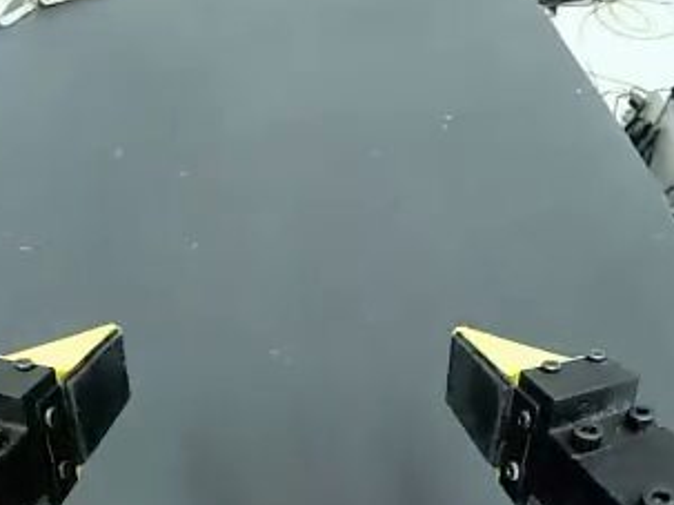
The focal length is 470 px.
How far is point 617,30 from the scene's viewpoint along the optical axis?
1.52m

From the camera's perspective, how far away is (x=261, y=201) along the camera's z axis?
323 mm

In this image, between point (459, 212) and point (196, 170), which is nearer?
point (459, 212)

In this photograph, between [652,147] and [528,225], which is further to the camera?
[652,147]

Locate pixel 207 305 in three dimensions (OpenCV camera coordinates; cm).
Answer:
(-8.0, 3.5, 28.8)

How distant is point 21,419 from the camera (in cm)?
6.3

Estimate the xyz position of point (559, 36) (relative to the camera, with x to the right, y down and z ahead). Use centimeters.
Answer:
(22.5, -19.9, 39.0)

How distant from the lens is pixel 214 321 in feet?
0.93

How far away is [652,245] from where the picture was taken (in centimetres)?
28.8

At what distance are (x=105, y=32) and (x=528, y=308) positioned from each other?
0.49 m

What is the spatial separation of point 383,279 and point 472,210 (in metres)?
0.08

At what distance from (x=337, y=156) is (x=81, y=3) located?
0.43m

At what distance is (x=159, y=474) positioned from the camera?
240 mm

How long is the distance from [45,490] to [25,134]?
1.374 ft

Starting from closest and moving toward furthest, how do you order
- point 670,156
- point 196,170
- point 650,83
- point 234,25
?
1. point 196,170
2. point 234,25
3. point 670,156
4. point 650,83

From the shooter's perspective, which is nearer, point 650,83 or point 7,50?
point 7,50

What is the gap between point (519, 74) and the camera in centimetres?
36.7

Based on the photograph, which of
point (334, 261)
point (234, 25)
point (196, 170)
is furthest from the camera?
point (234, 25)

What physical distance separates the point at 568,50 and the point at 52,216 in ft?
1.58

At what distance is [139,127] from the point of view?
362 millimetres

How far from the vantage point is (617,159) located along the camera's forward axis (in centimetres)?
32.2

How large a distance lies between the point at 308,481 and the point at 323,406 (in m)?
0.04

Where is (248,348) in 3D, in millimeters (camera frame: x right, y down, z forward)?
(-52, 58, 275)
